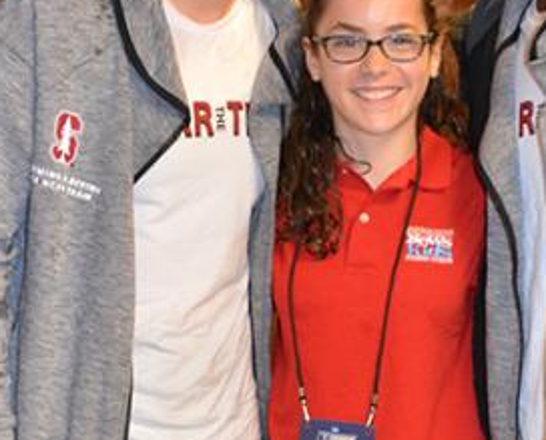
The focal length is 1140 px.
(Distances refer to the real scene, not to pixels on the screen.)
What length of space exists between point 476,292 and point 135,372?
522 mm

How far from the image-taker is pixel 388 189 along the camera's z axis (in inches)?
69.1

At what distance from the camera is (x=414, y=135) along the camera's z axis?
1807 millimetres

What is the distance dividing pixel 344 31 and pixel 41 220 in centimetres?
54

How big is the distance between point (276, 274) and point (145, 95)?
1.18 feet

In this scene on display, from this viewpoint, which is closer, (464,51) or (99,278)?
(99,278)

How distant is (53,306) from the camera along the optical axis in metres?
1.58

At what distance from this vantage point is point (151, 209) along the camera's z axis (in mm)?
1661

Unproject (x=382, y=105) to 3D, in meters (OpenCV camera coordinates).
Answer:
(0.17, -0.17, 1.73)

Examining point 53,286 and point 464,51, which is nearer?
point 53,286

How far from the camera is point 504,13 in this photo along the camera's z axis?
180cm

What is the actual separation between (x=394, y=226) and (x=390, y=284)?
0.31ft

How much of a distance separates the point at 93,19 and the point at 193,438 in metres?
0.62

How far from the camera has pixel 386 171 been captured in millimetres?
1786

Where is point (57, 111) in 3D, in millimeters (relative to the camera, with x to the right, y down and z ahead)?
(-288, -146, 1575)

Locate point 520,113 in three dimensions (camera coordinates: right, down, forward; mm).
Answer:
(362, -155, 1641)

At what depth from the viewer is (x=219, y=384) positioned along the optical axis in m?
1.74

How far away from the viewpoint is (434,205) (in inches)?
68.7

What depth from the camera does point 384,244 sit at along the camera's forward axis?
1.73m

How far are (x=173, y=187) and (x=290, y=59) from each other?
1.01 ft
